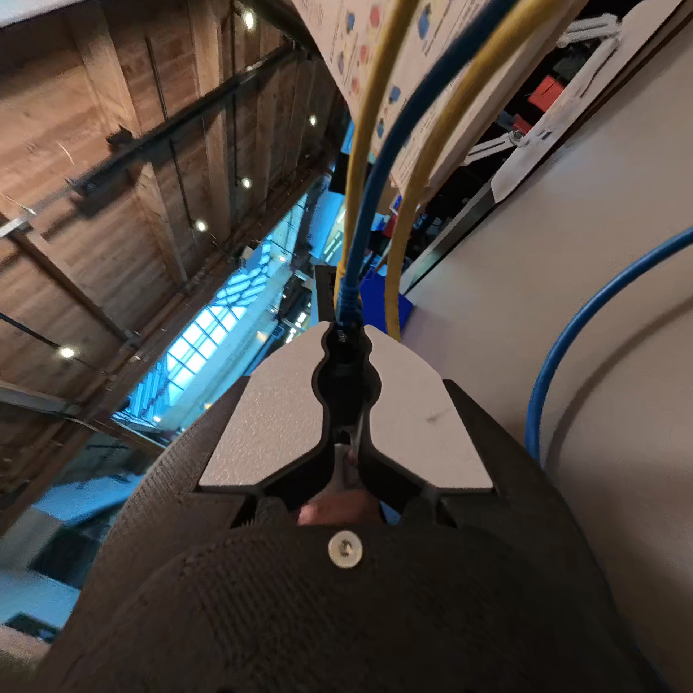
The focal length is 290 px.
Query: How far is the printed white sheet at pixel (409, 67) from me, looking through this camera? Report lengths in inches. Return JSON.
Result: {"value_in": 14.7}
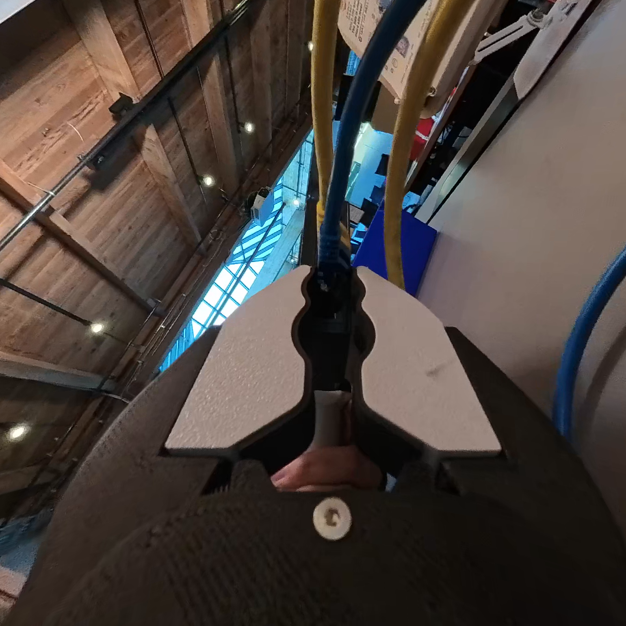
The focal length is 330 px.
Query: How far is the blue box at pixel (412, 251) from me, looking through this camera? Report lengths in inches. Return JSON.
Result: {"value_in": 19.2}
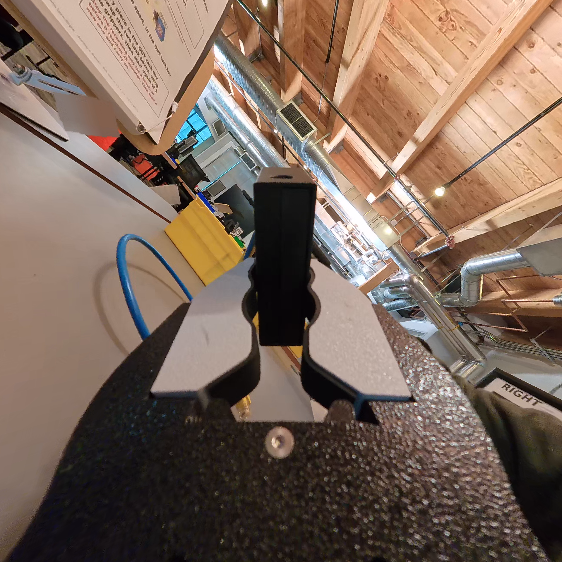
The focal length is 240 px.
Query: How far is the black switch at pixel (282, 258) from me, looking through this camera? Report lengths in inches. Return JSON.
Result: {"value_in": 4.1}
